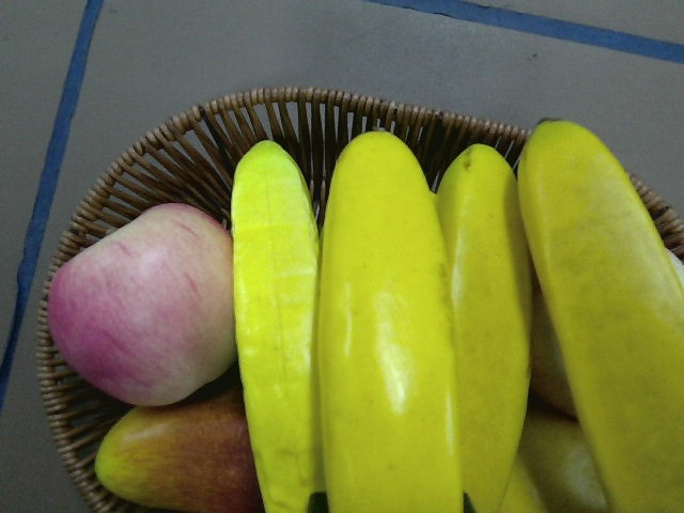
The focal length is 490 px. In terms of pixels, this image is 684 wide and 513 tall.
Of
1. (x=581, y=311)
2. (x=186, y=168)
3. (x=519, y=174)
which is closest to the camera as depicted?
(x=581, y=311)

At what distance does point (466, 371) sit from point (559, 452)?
57mm

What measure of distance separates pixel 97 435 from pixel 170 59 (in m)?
0.198

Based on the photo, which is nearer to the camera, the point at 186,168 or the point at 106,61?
the point at 186,168

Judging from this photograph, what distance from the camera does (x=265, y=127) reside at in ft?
0.787

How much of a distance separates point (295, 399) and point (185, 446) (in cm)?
7.1

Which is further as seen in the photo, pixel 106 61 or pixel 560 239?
pixel 106 61

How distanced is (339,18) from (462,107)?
0.083 meters

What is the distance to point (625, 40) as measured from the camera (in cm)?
26.3

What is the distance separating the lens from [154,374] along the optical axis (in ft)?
0.599

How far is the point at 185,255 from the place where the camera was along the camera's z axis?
0.182 m

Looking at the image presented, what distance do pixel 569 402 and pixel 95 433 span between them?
8.26 inches

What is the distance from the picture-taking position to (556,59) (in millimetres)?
264

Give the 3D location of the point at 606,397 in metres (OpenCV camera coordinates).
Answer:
(0.077, 0.041, 0.144)

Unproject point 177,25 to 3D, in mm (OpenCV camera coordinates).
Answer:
(-91, -127, 273)

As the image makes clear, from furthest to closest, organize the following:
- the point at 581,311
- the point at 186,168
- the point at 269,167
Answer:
the point at 186,168, the point at 269,167, the point at 581,311

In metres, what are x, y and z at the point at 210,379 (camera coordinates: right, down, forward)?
(-0.054, 0.051, 0.202)

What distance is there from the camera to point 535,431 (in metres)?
0.192

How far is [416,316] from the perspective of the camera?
0.144 meters

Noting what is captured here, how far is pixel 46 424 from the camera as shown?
0.875 feet

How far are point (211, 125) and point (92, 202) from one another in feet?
0.211

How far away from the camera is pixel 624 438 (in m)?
0.139

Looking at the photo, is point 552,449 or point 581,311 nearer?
point 581,311
